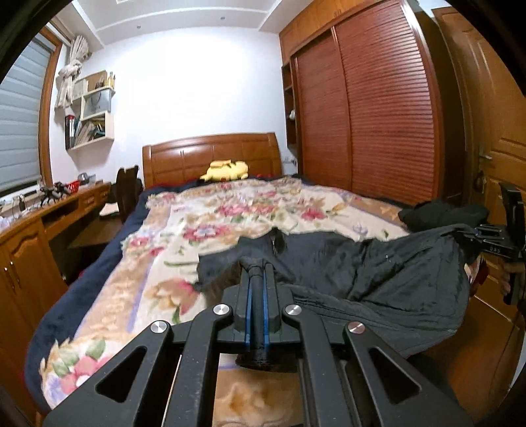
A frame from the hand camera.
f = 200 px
(1) Would the headboard seen at 179,160 be left of centre in a horizontally flipped copy of this image?
Solution: no
(2) If I poke the headboard seen at 179,160 on its left side, will it slide toward the centre of the photo?
Solution: yes
